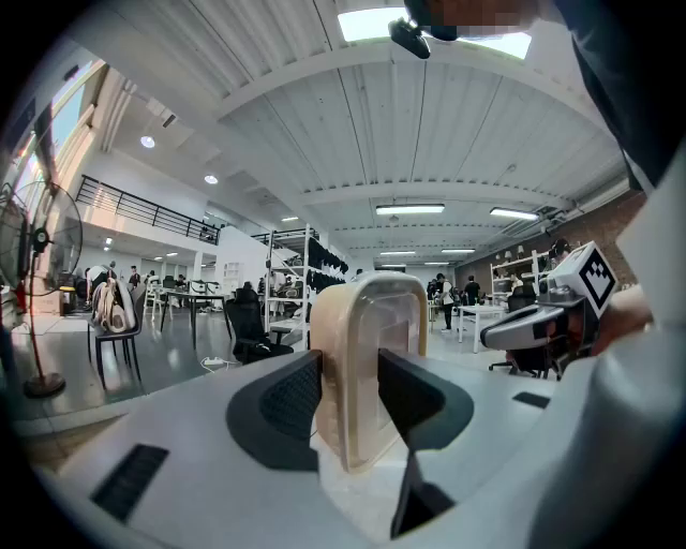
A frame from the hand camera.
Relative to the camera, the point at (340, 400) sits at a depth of 9 centimetres.
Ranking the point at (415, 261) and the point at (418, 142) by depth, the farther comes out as the point at (415, 261).
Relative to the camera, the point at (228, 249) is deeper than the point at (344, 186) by 306 centimetres.
